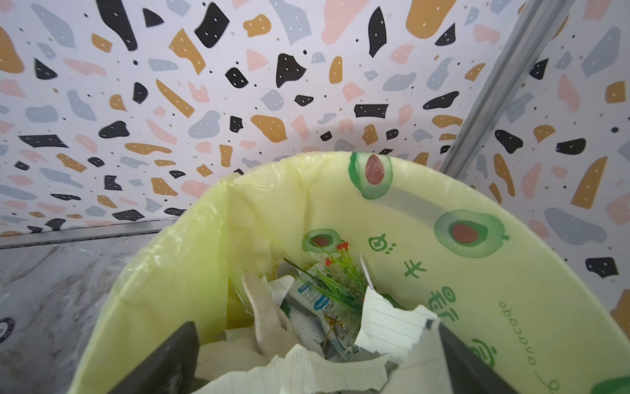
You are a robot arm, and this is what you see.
Comparing pixel (433, 352) and pixel (66, 198), the more distant object is pixel (66, 198).
In the depth comparison of pixel (62, 264) and pixel (176, 78), the closer one is pixel (176, 78).
The distance from pixel (127, 188) to pixel (66, 198) is twelve centimetres.
